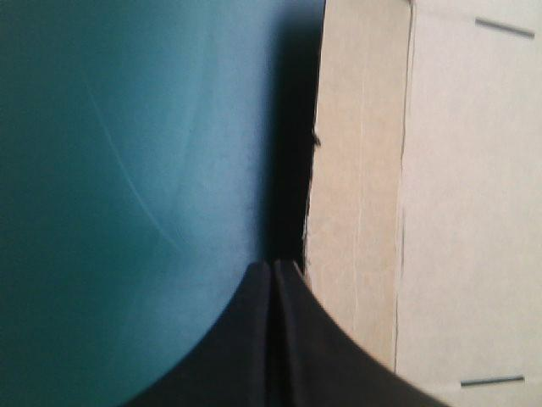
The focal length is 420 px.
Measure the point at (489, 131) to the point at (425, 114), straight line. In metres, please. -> 0.057
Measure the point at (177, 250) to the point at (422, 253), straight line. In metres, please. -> 0.163
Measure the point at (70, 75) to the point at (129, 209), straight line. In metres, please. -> 0.081
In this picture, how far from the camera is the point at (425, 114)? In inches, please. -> 11.3
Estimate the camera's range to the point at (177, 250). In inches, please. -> 9.6
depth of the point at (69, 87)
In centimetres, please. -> 23.2
